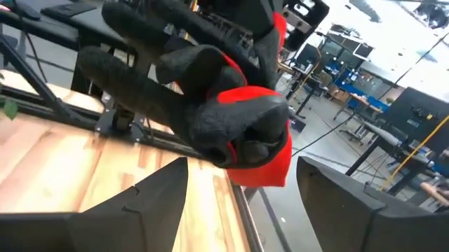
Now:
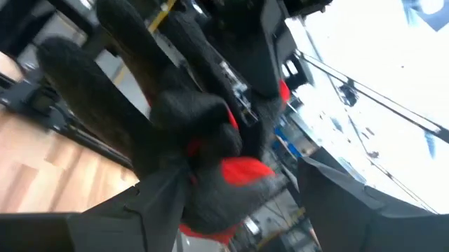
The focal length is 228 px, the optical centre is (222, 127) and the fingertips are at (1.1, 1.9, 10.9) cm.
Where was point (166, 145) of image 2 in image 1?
[186, 103]
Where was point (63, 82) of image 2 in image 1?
[104, 79]
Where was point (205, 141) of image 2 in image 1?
[214, 87]
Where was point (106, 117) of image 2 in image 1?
[140, 97]
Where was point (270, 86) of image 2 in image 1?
[265, 24]
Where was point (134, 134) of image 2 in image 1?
[162, 102]
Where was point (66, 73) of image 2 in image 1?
[100, 71]
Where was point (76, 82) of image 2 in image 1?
[108, 76]
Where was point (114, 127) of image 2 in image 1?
[147, 102]
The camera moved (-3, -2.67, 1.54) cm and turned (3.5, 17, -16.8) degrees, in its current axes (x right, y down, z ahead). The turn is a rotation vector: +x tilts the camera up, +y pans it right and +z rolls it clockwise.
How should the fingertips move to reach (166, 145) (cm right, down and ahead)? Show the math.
Match in image 1: (186, 103)
Lens distortion: small
Corrected for the turn = (186, 103) rotated by (-3.5, -17, 16.8) degrees = (120, 95)
Disparity in y = 95 - 145 = -50 px
Pixels from centre = 95 - 127 = -32 px
Depth = (focal length * move down - pixels from centre * move ahead) / disparity = (228 * (-2.67) - (-32) * 1.54) / (-50) = (-608.76 - (-49.28)) / (-50) = -559.48 / (-50) = 11.2 cm
Right of the camera = (x - centre x) * depth / focal length = (166 - 222) * 11.2 / 228 = -2.8 cm
Down from the camera = (y - centre y) * depth / focal length = (145 - 127) * 11.2 / 228 = 0.9 cm
From the fingertips = (right, down, depth) - fingertips = (-2.8, 0.9, 11.2) - (1.1, 1.9, 10.9) = (-3.9, -1.0, 0.3) cm
Would the fingertips close on that exact spot? maybe
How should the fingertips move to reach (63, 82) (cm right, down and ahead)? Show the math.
Match in image 1: (104, 79)
Lens distortion: small
Corrected for the turn = (104, 79) rotated by (-3.5, -17, 16.8) degrees = (27, 35)
Disparity in y = 35 - 82 = -47 px
Pixels from centre = 35 - 127 = -92 px
Depth = (focal length * move down - pixels from centre * move ahead) / disparity = (228 * (-2.67) - (-92) * 1.54) / (-47) = (-608.76 - (-141.68)) / (-47) = -467.08 / (-47) = 9.9 cm
Right of the camera = (x - centre x) * depth / focal length = (63 - 222) * 9.9 / 228 = -6.9 cm
Down from the camera = (y - centre y) * depth / focal length = (82 - 127) * 9.9 / 228 = -2.0 cm
From the fingertips = (right, down, depth) - fingertips = (-6.9, -2.0, 9.9) - (1.1, 1.9, 10.9) = (-8.0, -3.9, -1.0) cm
Would the fingertips close on that exact spot? no
